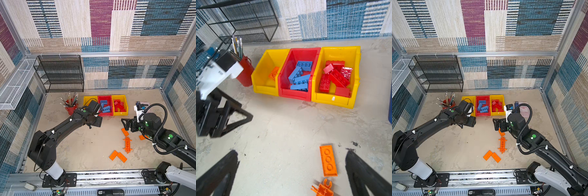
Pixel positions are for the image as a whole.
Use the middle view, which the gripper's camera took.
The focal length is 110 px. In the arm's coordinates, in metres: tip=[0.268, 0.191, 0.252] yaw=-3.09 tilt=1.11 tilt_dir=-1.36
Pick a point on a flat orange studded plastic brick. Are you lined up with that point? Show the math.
Flat orange studded plastic brick: pixel (328, 160)
Going straight down, the gripper lands at: (319, 173)
Error right in the picture: about 0.028 m
Error up in the picture: about 0.025 m
Picture right, in the arm's axes = (cos(yaw), sin(yaw)) = (cos(-3.09), sin(-3.09)) = (-0.999, -0.052)
Picture up, in the arm's axes = (-sin(yaw), cos(yaw)) = (0.052, -0.999)
Move = error right * picture right + error up * picture up = 0.028 * (-0.999, -0.052) + 0.025 * (0.052, -0.999) = (-0.027, -0.026) m
Target = tip + move = (0.268, 0.191) + (-0.027, -0.026) = (0.241, 0.165) m
Distance to move = sqrt((-0.027)^2 + (-0.026)^2) = 0.037 m
Lined up (within 0.02 m)? 0.037 >= 0.02, so no
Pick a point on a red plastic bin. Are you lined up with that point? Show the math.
Red plastic bin: pixel (294, 95)
Going straight down, the gripper lands at: (319, 173)
Error right in the picture: about -0.047 m
Error up in the picture: about 0.208 m
Picture right, in the arm's axes = (cos(yaw), sin(yaw)) = (cos(-3.09), sin(-3.09)) = (-0.999, -0.052)
Picture up, in the arm's axes = (-sin(yaw), cos(yaw)) = (0.052, -0.999)
Move = error right * picture right + error up * picture up = -0.047 * (-0.999, -0.052) + 0.208 * (0.052, -0.999) = (0.058, -0.205) m
Target = tip + move = (0.268, 0.191) + (0.058, -0.205) = (0.326, -0.014) m
Distance to move = sqrt(0.058^2 + (-0.205)^2) = 0.213 m
Lined up (within 0.02 m)? 0.213 >= 0.02, so no
